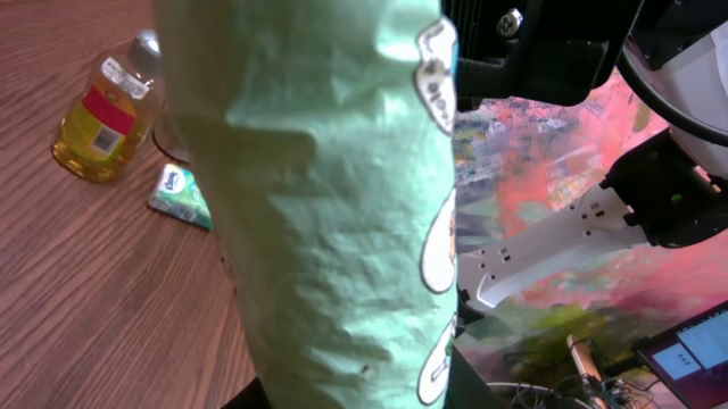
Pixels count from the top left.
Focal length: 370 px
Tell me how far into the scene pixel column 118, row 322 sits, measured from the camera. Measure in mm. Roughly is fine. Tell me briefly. Close to 314 millimeters.
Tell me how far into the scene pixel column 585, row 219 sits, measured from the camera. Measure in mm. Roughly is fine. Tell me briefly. Close to 376 millimeters.
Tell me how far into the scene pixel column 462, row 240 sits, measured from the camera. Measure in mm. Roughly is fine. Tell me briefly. Close to 1169 millimeters.
